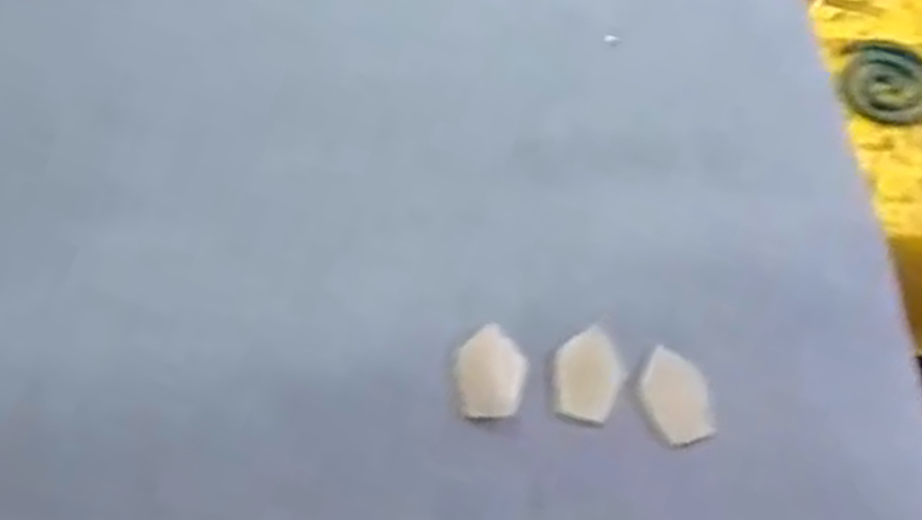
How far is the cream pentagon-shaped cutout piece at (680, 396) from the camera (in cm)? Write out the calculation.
Endpoints: (674, 350), (674, 447)
Actual span ~ 5.5 cm
Span in pixels = 447 - 350 = 97 px
Focal length ~ 990 px
Distance from the camera = focal length * actual span / span in pixels = 990 * 5.5 / 97 = 56.1 cm
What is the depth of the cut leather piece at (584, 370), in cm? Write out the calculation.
Endpoints: (592, 326), (592, 425)
Actual span ~ 5.7 cm
Span in pixels = 425 - 326 = 99 px
Distance from the camera = focal length * actual span / span in pixels = 990 * 5.7 / 99 = 57.0 cm
